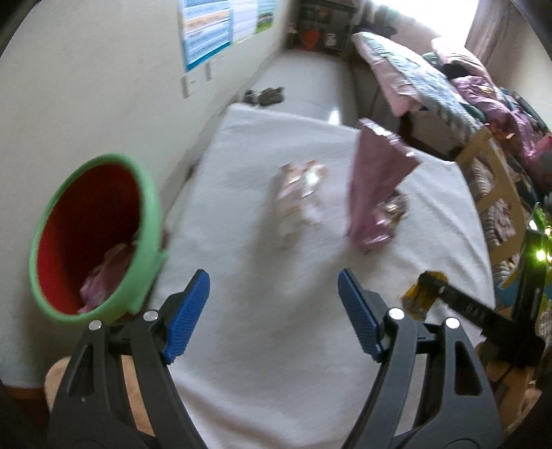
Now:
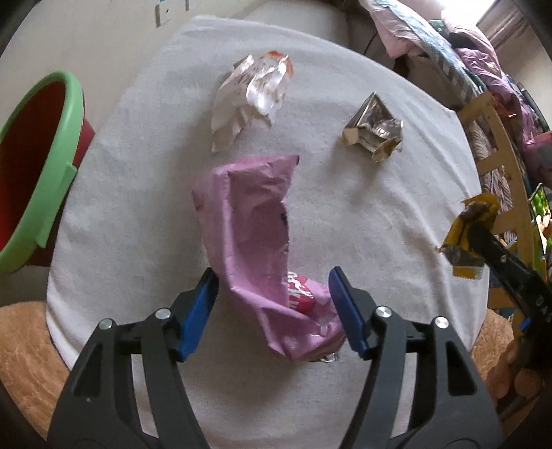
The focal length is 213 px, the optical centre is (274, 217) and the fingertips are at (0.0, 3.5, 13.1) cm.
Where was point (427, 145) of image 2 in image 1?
[430, 208]
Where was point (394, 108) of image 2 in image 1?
[400, 184]
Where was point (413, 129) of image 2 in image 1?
[417, 198]
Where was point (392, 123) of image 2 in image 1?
[399, 199]
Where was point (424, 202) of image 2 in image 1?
[428, 258]
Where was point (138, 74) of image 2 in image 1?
[199, 170]
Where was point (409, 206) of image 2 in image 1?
[415, 264]
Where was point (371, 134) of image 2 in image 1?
[383, 210]
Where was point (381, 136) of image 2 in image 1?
[390, 211]
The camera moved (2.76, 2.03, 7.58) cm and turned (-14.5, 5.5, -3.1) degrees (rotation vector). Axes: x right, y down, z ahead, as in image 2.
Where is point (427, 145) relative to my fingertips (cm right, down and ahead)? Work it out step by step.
Match in image 1: (430, 208)
Lens distortion: noticeable, but triangulation still works here
With the camera's turn undone = (430, 208) rotated by (14.5, -5.5, 3.1) degrees = (407, 162)
Parallax in x = 407 - 427 = -20 px
Pixels from centre = 407 - 274 = 133 px
Depth = (focal length * move right - pixels from centre * move ahead) / parallax = (213 * 2.76 - 133 * 7.58) / (-20) = (587.88 - 1008.14) / (-20) = -420.26 / (-20) = 21.0 cm
Right of the camera: about 19.7 cm
Down from the camera: about -9.3 cm
Offset = (right, down, depth) - fingertips = (19.7, -9.3, 21.0) - (0.0, 3.5, 13.1) = (19.7, -12.8, 7.9) cm
Between the fingers? no
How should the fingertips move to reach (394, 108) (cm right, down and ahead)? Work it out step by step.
Match in image 1: (400, 184)
Lens distortion: too large to triangulate
Estimated depth: about 21.2 cm
Right of the camera: about 15.1 cm
Down from the camera: about -13.8 cm
Offset = (right, down, depth) - fingertips = (15.1, -13.8, 21.2) - (0.0, 3.5, 13.1) = (15.1, -17.3, 8.1) cm
Between the fingers? no
